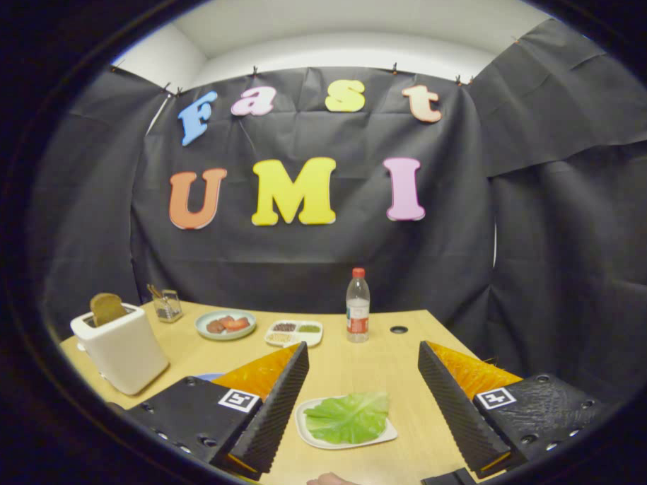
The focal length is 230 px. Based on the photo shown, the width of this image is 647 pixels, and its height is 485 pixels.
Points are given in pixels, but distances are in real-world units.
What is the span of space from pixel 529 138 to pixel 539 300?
0.716 metres

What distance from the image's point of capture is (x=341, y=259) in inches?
36.33

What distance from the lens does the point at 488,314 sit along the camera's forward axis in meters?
0.765

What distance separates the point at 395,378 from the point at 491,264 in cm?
74.1

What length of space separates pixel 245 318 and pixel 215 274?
0.353 m

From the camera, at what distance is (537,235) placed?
52.9cm

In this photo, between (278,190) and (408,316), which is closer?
(408,316)

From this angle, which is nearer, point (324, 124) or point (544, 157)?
point (544, 157)

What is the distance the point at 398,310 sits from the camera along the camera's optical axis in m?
0.917

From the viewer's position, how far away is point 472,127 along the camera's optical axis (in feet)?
2.584

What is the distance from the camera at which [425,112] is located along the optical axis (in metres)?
0.849

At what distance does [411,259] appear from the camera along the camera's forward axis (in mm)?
909

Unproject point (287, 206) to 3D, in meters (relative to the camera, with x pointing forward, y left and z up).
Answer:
(0.939, 0.155, 0.173)

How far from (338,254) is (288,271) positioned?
219 millimetres

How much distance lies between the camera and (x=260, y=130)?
0.929 meters

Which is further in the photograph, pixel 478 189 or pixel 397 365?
pixel 478 189

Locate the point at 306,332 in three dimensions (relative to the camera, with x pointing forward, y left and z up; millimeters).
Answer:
(602, 58, -291)
